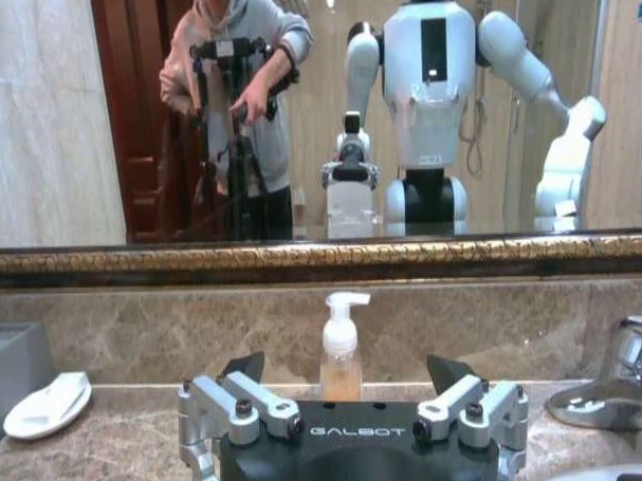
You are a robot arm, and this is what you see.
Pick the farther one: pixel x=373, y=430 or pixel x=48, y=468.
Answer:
pixel x=48, y=468
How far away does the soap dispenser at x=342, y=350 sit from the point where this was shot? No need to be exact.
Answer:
15 inches
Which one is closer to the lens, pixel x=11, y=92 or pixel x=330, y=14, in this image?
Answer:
pixel x=11, y=92
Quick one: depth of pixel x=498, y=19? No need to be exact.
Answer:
36 inches
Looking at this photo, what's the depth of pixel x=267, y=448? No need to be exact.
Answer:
5 inches
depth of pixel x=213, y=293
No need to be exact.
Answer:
20 inches
